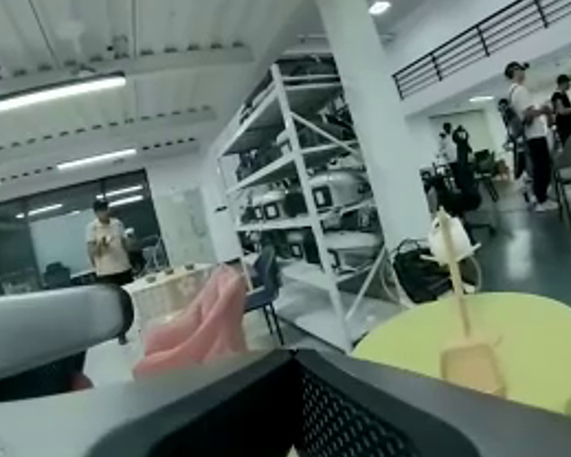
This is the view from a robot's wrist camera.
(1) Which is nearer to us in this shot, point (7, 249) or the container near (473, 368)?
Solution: container near (473, 368)
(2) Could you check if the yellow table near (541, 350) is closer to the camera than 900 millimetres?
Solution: Yes
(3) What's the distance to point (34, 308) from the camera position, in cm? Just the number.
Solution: 10.4
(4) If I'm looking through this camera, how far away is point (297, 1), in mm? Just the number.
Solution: 2178
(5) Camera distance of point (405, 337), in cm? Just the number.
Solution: 87.8
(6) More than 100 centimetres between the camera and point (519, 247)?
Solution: Yes
